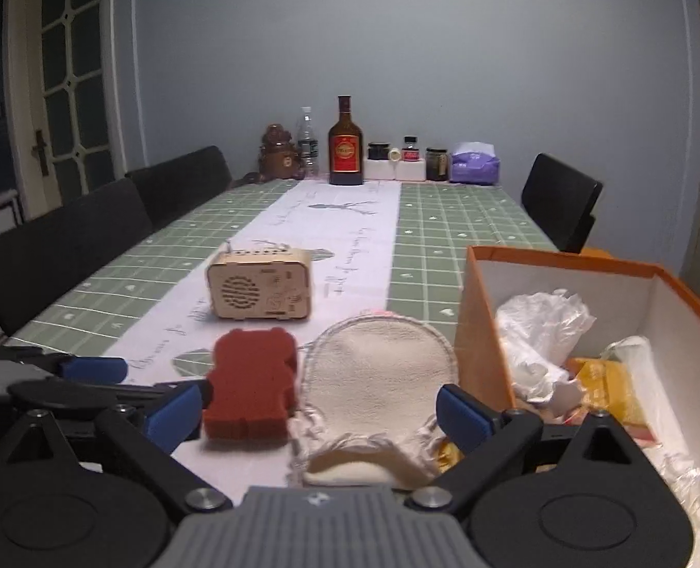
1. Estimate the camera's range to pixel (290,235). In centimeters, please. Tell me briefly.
That's 68.0 centimetres.
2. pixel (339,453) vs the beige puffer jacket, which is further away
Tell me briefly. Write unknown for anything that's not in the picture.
unknown
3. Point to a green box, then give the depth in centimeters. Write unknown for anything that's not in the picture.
unknown
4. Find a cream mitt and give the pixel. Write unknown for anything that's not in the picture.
(372,391)
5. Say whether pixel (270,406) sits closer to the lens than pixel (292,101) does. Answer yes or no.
Yes.
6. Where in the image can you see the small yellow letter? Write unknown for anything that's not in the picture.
unknown
